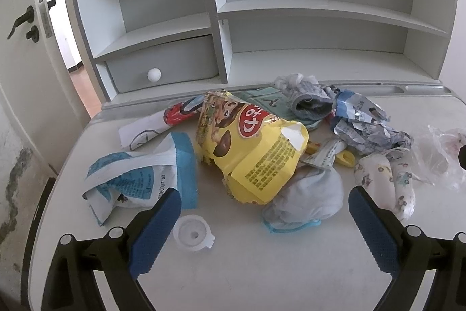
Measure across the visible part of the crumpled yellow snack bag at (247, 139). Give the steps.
True size ≈ 6.8 cm
Edges: (227, 188), (261, 108)
Apparent size = √((261 - 227)² + (188 - 108)²) = 87 px
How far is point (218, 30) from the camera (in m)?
0.28
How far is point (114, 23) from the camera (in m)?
0.32
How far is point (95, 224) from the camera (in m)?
0.16
